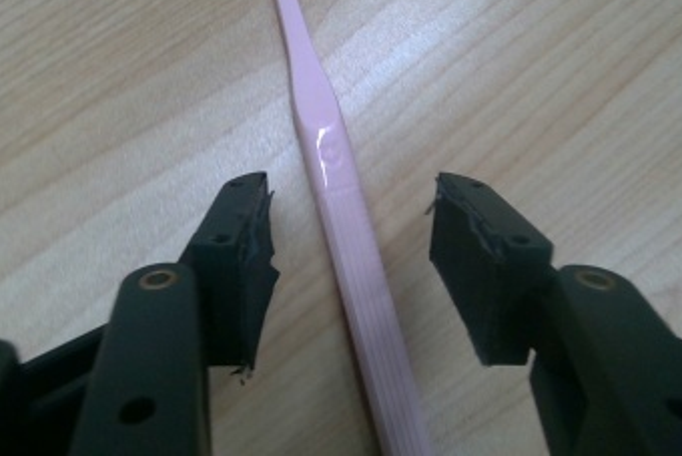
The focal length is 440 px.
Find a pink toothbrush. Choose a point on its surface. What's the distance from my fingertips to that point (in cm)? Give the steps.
Where the fingertips would meet: pixel (364, 222), depth ~ 11.2 cm
Pink toothbrush: pixel (342, 205), depth ~ 11.8 cm
Forward = object depth - fingertip depth = 11.8 - 11.2 = 0.6 cm
Right of the fingertips ~ -0.5 cm
Down from the fingertips ~ -0.4 cm
Straight-line distance = sqrt(forward**2 + right**2 + down**2) = sqrt(0.6**2 + (-0.5)**2 + (-0.4)**2) = 0.9 cm
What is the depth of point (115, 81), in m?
0.119
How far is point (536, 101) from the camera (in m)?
0.130
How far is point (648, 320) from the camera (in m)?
0.062
